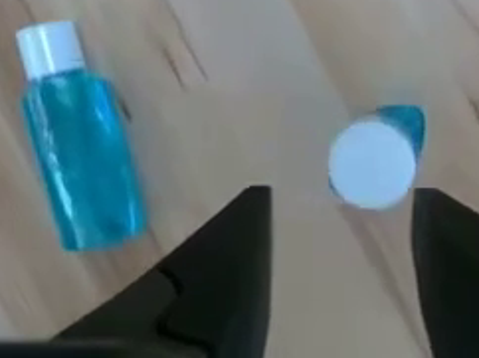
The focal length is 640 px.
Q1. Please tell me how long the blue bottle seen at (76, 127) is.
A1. 9.0 centimeters

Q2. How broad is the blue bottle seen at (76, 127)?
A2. 3.7 centimeters

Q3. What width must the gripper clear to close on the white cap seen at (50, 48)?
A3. 2.3 centimeters

